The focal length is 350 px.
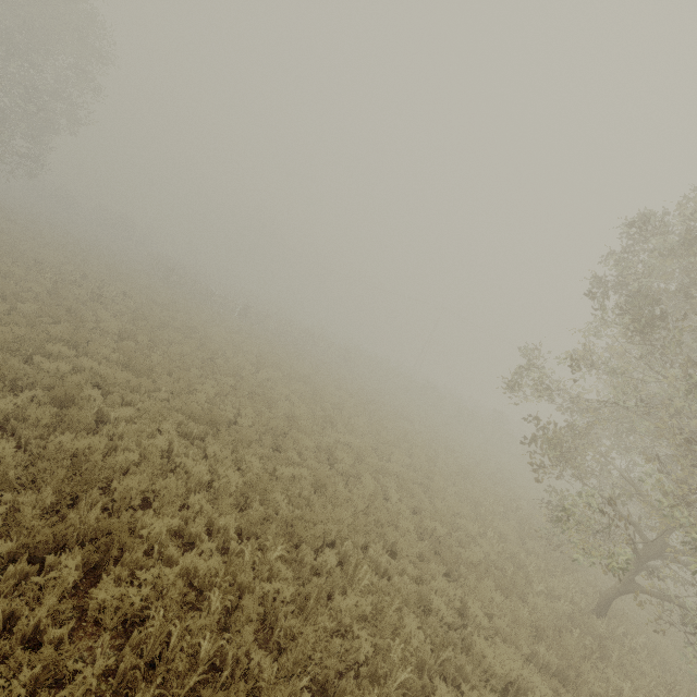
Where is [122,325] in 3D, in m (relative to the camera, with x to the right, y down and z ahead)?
(-9.54, -0.99, 14.72)

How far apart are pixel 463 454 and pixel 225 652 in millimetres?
18871

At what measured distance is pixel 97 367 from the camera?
966 cm

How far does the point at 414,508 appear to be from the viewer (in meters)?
11.4

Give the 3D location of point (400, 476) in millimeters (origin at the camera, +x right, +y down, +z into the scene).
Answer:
(1960, 4848, 13203)

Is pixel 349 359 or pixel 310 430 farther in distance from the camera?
pixel 349 359

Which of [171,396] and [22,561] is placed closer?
[22,561]

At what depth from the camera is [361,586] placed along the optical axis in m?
6.56

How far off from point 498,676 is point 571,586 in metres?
5.26

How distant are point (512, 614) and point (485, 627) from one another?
38.2 inches

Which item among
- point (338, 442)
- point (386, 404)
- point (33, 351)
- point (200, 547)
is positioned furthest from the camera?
point (386, 404)

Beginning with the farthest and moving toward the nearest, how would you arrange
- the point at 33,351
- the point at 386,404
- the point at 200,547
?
the point at 386,404 > the point at 33,351 > the point at 200,547

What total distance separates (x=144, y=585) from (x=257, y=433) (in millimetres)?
6517

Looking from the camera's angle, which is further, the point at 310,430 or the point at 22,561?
the point at 310,430

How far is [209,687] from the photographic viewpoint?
3.89m

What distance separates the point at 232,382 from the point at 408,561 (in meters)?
8.63

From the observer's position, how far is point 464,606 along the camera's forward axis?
7711mm

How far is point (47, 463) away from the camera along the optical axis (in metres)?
5.84

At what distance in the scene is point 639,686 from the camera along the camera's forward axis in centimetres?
716

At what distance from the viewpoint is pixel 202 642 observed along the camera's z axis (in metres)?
4.19

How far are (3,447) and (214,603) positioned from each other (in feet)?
14.3
